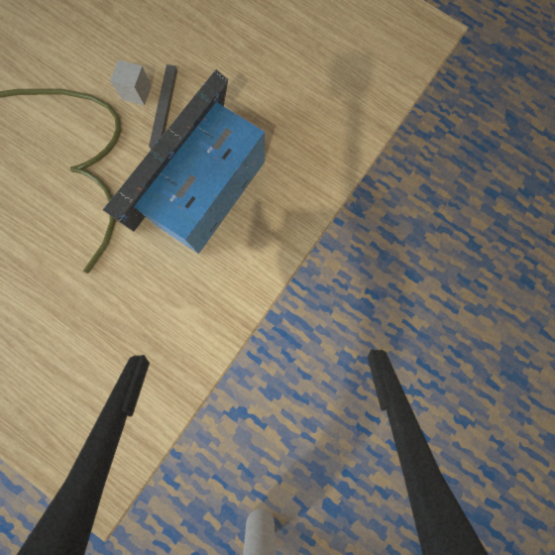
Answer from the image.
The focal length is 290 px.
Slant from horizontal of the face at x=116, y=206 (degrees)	16
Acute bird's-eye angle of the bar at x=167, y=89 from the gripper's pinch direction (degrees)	82
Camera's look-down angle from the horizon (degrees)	81
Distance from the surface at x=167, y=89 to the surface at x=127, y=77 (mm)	44
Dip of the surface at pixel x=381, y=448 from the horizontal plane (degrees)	0
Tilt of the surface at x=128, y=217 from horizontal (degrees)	74
